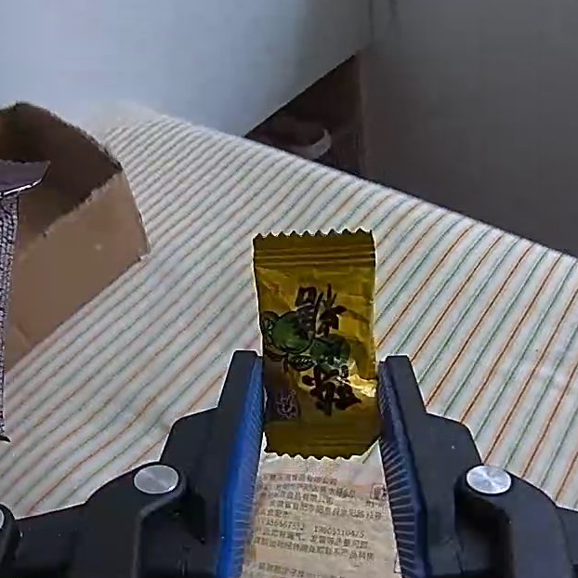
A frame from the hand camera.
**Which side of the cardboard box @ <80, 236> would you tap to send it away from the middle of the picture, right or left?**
right

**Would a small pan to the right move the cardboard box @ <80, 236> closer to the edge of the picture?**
yes

